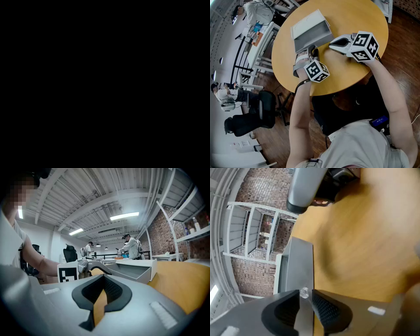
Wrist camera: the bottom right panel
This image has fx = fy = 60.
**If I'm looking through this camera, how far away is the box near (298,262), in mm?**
147

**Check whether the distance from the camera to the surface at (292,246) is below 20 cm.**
yes

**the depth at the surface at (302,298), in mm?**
109

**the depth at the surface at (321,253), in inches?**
6.2

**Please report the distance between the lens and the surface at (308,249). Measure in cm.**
18.3

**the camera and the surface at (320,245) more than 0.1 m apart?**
yes

